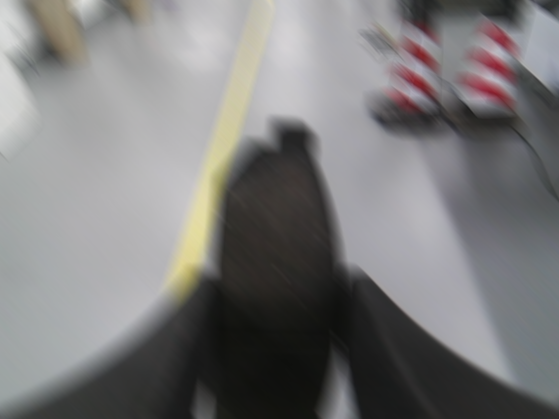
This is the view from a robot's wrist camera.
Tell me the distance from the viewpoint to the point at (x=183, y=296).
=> 9.9 cm.
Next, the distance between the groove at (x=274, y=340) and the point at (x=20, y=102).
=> 282.2 cm.
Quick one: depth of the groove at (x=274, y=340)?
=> 11.9 cm.
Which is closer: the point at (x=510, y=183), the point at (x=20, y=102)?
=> The point at (x=510, y=183).
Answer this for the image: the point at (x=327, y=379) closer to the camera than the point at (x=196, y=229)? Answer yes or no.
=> Yes.
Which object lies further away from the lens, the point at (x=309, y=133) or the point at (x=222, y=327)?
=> The point at (x=309, y=133).
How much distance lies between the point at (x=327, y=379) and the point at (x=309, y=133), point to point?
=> 7.9 cm.
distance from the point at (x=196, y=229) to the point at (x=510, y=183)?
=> 134.5 cm.
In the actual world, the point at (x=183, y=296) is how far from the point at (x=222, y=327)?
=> 2.7 cm.
